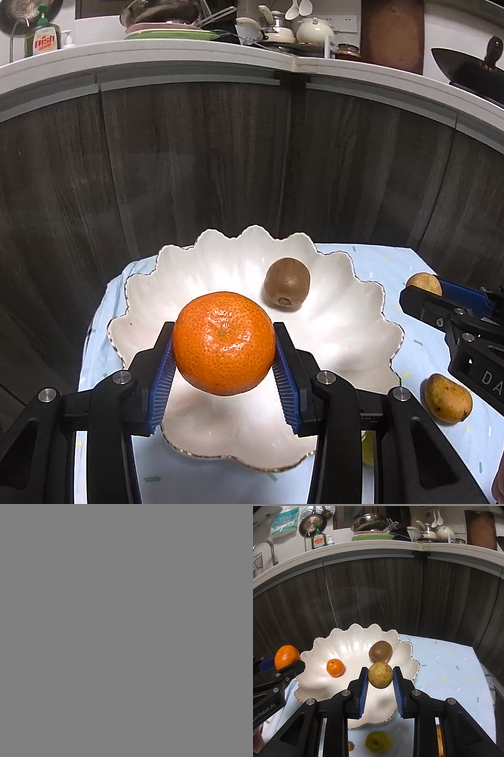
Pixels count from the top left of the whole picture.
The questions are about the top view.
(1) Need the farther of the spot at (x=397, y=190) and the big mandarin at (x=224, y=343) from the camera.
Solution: The spot at (x=397, y=190).
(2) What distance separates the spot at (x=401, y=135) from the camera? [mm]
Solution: About 417 millimeters.
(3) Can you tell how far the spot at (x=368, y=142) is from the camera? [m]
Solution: About 0.475 meters.
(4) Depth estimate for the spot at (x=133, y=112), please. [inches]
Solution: About 12.8 inches.
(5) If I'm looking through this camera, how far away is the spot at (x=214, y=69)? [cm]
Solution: About 38.2 centimeters.
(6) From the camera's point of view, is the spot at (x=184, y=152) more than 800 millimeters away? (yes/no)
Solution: No.
